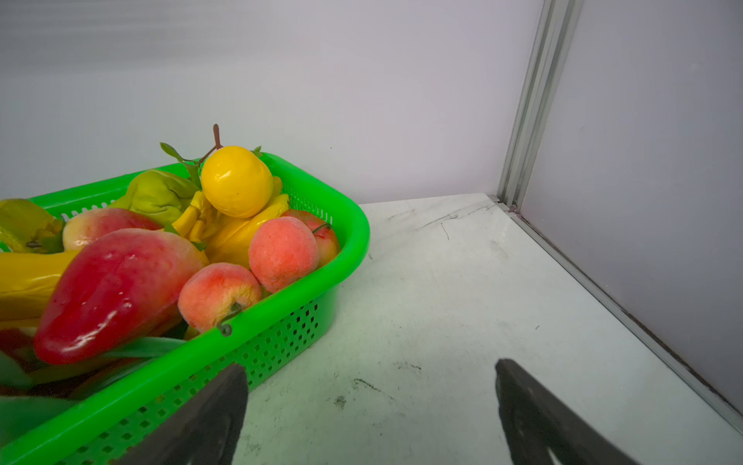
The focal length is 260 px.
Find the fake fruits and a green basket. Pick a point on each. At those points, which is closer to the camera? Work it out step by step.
Fake fruits: at (120, 282), depth ~ 13.2 cm
Green basket: at (345, 258), depth ~ 16.7 cm
Depths: 13.2 < 16.7
Closer: fake fruits
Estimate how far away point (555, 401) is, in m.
0.071
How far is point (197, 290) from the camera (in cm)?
13.7
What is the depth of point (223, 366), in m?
0.149
